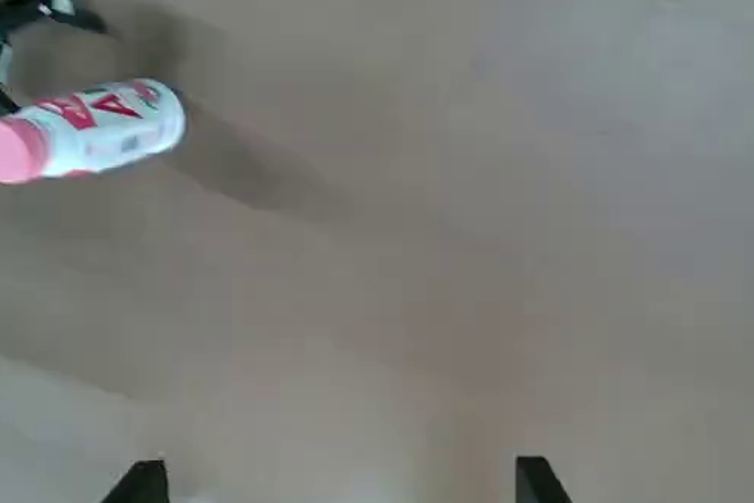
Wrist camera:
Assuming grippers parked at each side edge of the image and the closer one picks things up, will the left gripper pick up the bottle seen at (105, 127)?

yes

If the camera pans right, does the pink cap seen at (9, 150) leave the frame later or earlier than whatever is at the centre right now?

earlier

